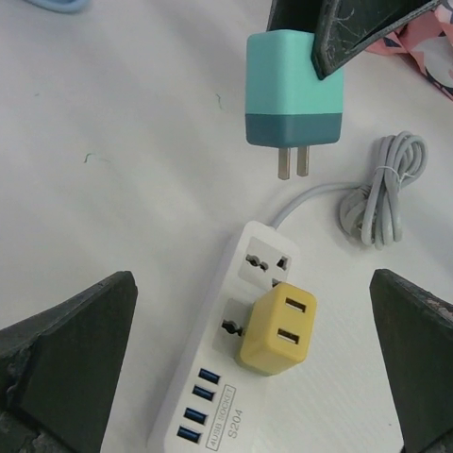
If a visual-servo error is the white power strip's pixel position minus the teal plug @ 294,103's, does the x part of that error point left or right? left
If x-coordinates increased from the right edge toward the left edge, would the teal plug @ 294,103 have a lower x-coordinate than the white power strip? yes
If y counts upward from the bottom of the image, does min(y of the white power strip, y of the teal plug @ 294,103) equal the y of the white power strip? yes
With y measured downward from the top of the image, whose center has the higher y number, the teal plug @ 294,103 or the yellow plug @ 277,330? the yellow plug
